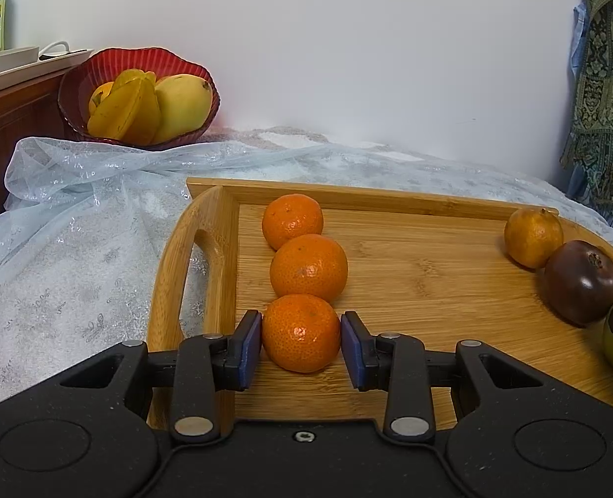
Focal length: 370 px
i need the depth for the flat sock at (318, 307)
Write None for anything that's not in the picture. None
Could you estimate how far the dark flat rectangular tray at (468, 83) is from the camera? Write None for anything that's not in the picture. None
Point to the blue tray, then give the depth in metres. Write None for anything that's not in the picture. None
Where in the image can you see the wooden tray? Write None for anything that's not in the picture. (429, 260)
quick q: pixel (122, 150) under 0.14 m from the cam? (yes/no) no
